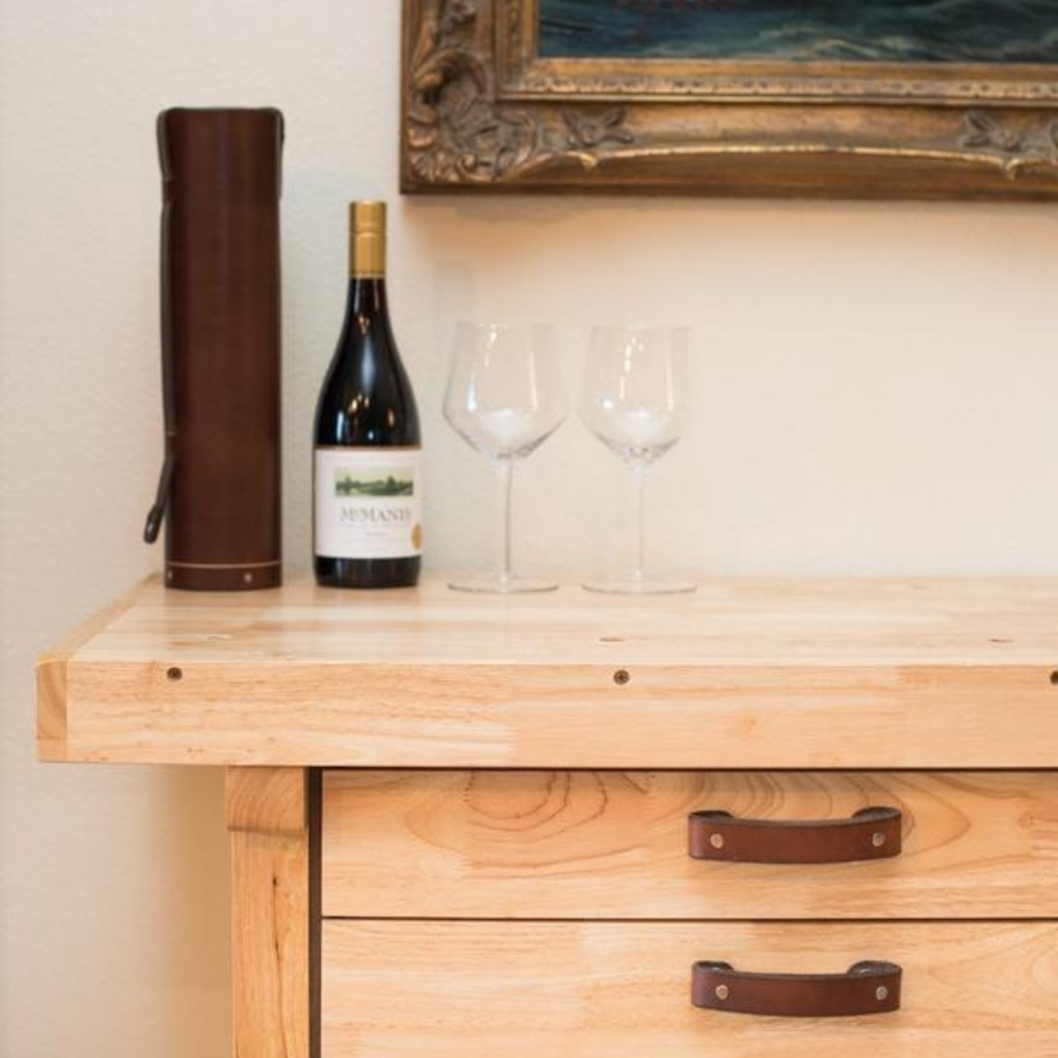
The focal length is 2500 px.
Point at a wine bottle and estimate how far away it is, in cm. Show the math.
Location: (367, 437)
Edge pixels: (367, 202), (367, 586)
Apparent span = 586 - 202 = 384 px
Real span ≈ 29.7 cm
Depth = focal length · real span / apparent span = 2500 · 29.7 / 384 = 193.4 cm
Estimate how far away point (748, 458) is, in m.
2.110
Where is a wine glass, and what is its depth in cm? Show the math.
Location: (637, 420)
Edge pixels: (637, 327), (639, 593)
Apparent span = √((639 - 637)² + (593 - 327)²) = 266 px
Real span ≈ 20.6 cm
Depth = focal length · real span / apparent span = 2500 · 20.6 / 266 = 193.6 cm
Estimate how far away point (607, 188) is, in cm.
204.4
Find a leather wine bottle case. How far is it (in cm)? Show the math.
Location: (220, 350)
Edge pixels: (220, 109), (220, 587)
Apparent span = 587 - 109 = 478 px
Real span ≈ 36.3 cm
Depth = focal length · real span / apparent span = 2500 · 36.3 / 478 = 189.9 cm
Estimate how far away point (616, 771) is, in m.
1.666
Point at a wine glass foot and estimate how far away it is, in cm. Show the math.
Location: (641, 585)
Edge pixels: (584, 585), (696, 585)
Apparent span = 696 - 584 = 112 px
Real span ≈ 8.8 cm
Depth = focal length · real span / apparent span = 2500 · 8.8 / 112 = 196.4 cm
